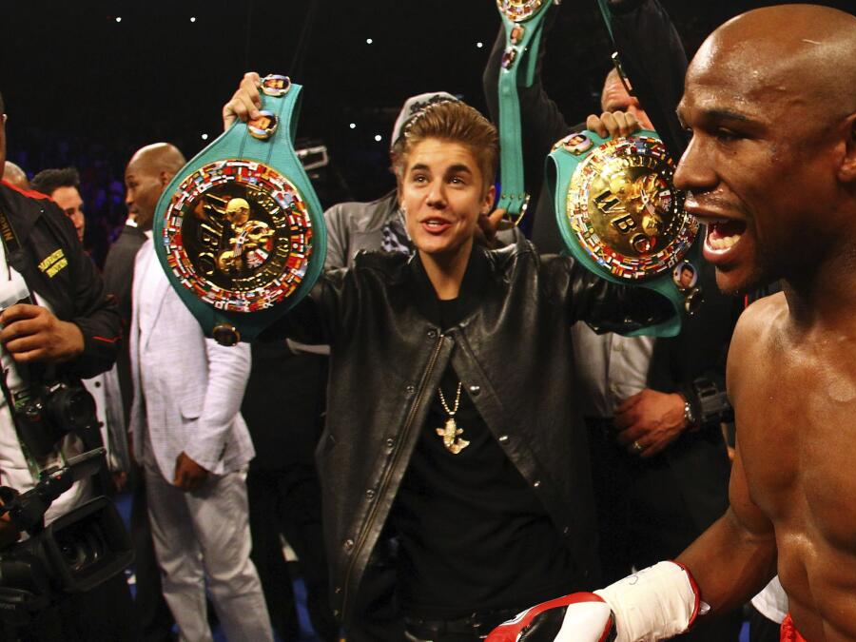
- What is the true 3D distance from the black leather jacket at column 489, row 368 to the black t-shirt at column 469, row 506? Answer in a sentence.
- That's roughly 0.21 m.
- Would the black leather jacket at column 489, row 368 go between two walls 1 m apart? (yes/no)
- Yes
- Estimate the distance from the camera to the gold chain necklace at column 451, row 424. Tell me briefly.
- Roughly 2.36 m from the viewpoint.
- Compute the depth of the black t-shirt at column 469, row 506 in camera coordinates. Answer in a sentence.
- I'd say 2.37 m.
